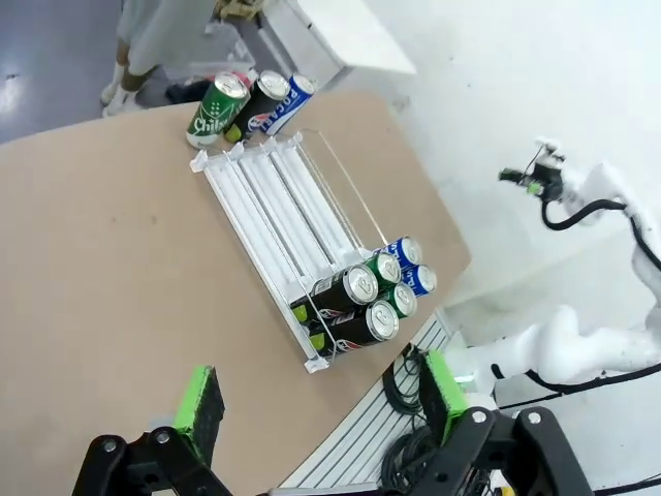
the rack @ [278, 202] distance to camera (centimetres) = 64
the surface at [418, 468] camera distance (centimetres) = 76
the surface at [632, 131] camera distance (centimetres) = 124
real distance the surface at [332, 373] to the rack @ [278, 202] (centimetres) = 30
